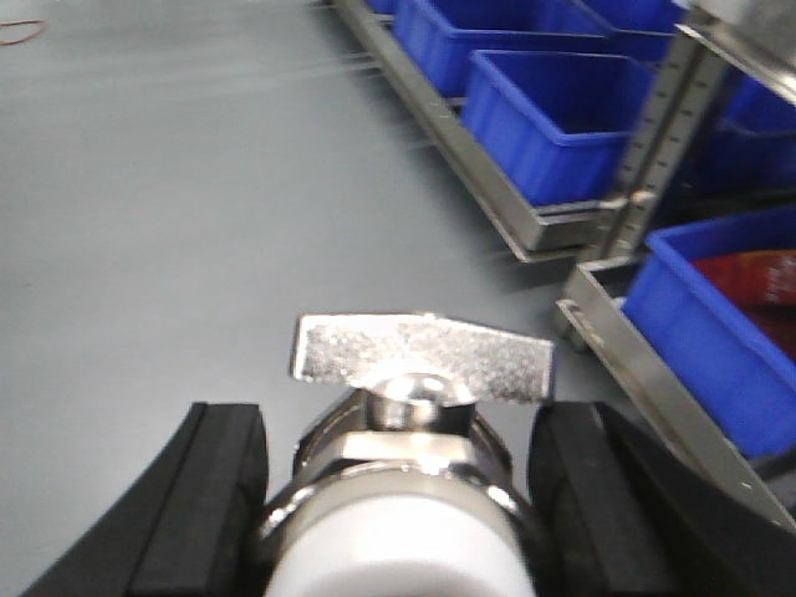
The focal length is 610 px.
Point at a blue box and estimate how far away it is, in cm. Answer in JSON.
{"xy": [438, 31], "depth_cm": 170.4}
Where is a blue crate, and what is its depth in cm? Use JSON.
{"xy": [520, 100], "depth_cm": 135.7}
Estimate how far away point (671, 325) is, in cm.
112.0
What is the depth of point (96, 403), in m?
1.227
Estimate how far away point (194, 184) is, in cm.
172.8
